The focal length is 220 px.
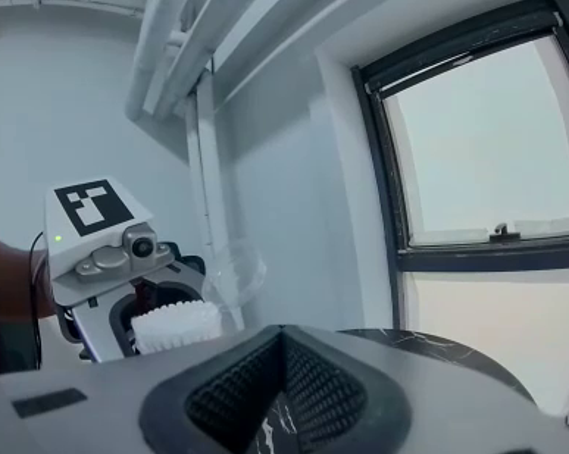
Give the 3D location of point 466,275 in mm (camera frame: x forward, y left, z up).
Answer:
(739, -726, -203)

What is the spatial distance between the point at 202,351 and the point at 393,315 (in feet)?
3.42

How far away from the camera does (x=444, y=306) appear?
822 millimetres

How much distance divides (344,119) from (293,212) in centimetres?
42.7

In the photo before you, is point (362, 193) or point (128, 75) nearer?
point (362, 193)

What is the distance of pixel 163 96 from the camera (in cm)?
109.2

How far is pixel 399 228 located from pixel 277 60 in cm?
92.4

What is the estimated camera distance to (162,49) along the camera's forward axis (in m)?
0.74

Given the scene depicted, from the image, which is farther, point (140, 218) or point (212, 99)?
point (212, 99)

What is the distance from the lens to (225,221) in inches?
42.91

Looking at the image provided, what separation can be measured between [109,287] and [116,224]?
49 millimetres

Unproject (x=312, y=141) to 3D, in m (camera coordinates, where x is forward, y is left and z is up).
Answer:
(0.810, -0.107, 0.325)

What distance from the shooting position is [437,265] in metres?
0.78

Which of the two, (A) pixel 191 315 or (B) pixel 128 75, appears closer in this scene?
(A) pixel 191 315

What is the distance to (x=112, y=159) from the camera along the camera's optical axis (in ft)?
3.69

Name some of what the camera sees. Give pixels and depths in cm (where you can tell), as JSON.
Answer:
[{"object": "large window", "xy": [507, 171]}, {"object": "container", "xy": [175, 328], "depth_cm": 11.3}]

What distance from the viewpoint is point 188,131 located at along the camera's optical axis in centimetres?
114.5

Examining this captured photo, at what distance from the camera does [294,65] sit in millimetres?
798
